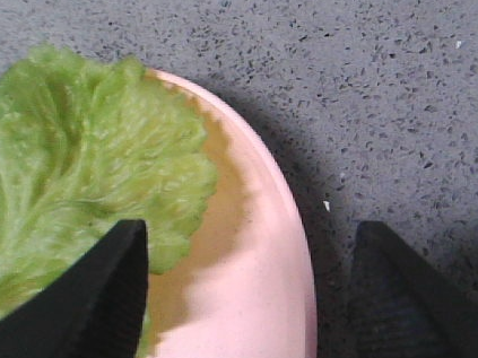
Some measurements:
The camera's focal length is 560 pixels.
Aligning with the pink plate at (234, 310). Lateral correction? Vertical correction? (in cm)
You point straight at the pink plate at (234, 310) after moving 0.5 cm to the left and 5.2 cm down.
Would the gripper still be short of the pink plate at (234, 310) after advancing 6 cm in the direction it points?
no
